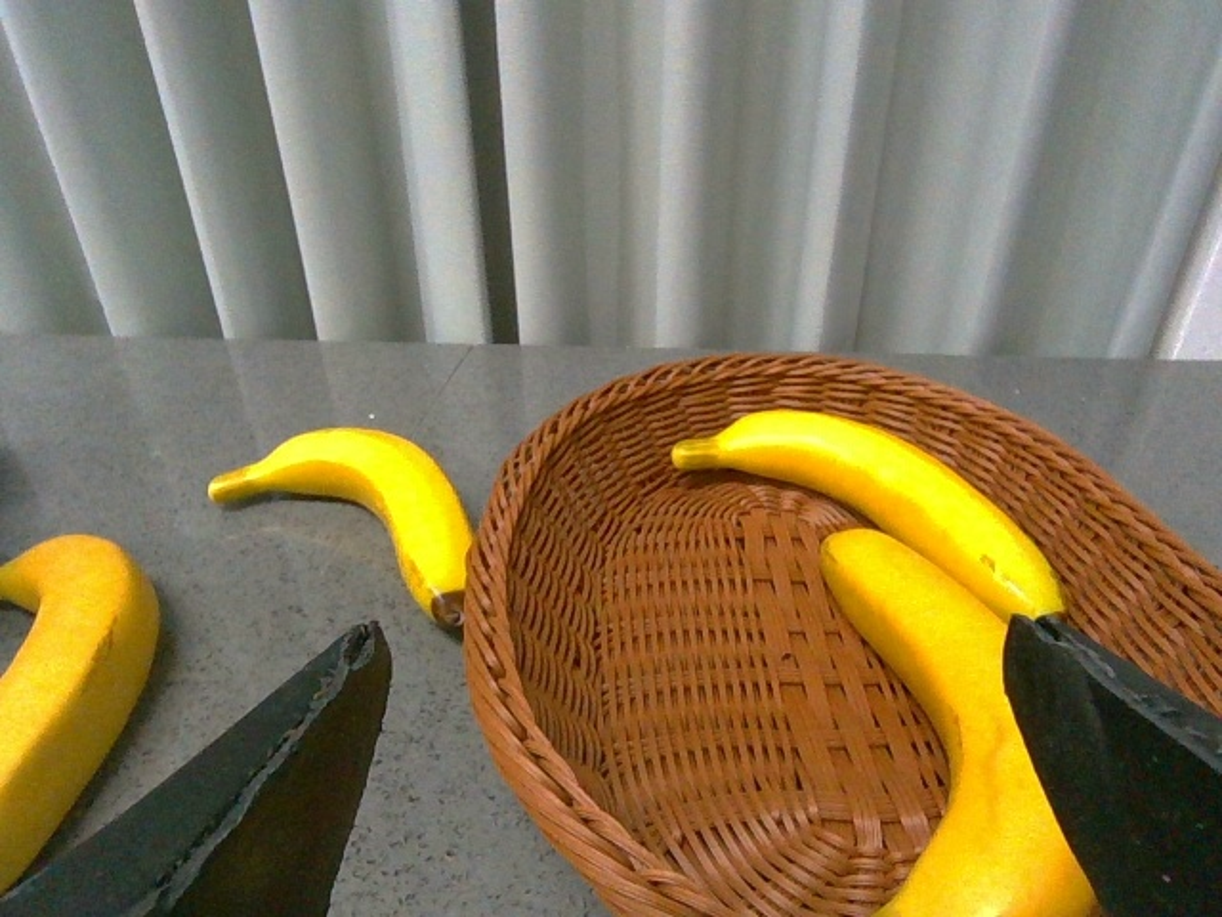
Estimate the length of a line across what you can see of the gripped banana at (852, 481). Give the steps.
Physical size ~ 16.4 cm
Endpoints: (730, 425), (1054, 576)
Apparent size = sqrt((1054 - 730)**2 + (576 - 425)**2) = 357 px
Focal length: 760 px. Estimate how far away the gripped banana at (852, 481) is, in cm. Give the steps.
Depth = focal length * physical size / apparent size = 760 * 16.4 / 357 = 34.9 cm
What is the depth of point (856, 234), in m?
0.593
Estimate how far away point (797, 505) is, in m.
0.390
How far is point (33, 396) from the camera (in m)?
0.546
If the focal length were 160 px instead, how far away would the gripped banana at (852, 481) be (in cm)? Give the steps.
Depth = focal length * physical size / apparent size = 160 * 16.4 / 357 = 7.4 cm
